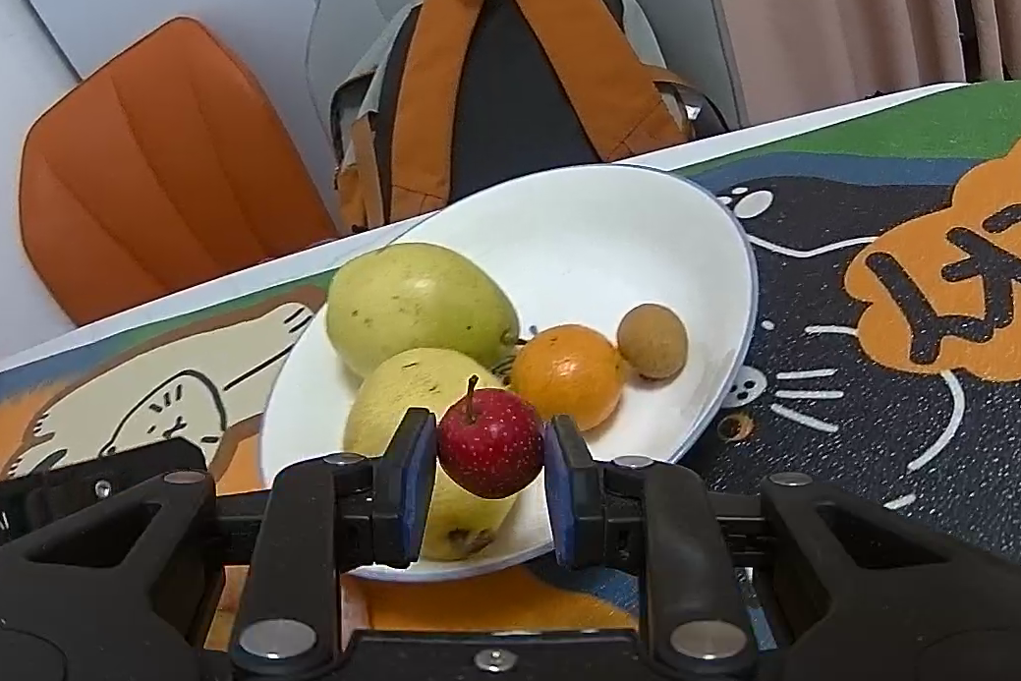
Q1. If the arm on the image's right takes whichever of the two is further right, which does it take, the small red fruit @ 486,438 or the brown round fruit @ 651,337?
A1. the brown round fruit

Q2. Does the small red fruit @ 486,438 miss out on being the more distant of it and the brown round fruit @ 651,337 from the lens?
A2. yes

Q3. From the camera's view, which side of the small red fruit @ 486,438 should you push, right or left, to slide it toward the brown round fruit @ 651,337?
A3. left

